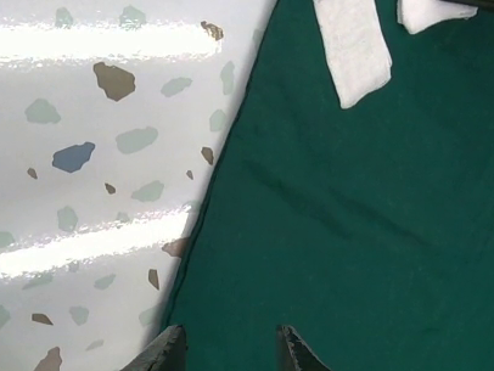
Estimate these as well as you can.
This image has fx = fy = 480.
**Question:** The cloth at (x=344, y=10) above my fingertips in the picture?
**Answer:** yes

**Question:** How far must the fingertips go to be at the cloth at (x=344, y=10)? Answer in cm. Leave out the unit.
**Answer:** 20.8

